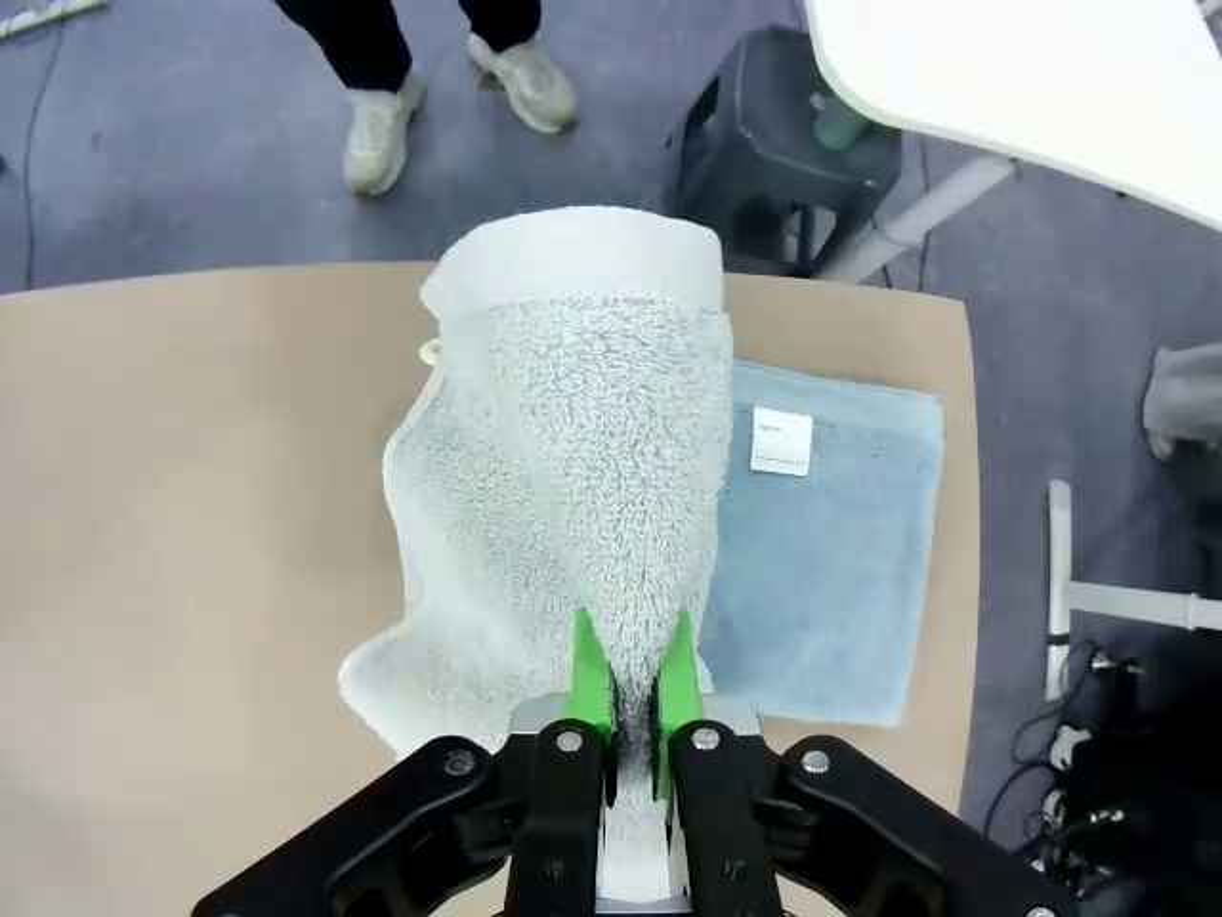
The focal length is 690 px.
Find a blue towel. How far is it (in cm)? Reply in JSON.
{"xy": [816, 600], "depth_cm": 33.9}
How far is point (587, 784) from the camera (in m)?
0.095
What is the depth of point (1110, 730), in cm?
126.1
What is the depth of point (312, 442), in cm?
33.3
